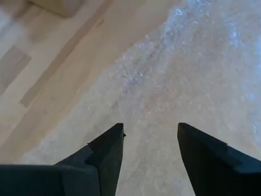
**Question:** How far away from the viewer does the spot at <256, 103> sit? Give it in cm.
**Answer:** Estimated at 18.4 centimetres.

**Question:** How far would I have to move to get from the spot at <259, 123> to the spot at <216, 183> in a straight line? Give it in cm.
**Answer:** Somewhere around 15.4 centimetres.

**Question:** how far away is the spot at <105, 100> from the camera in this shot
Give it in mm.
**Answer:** Estimated at 202 millimetres.

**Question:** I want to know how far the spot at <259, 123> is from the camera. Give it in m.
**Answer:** Around 0.178 metres.

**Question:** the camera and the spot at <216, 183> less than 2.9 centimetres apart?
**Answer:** no

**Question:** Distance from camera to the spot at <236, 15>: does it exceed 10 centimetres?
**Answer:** yes

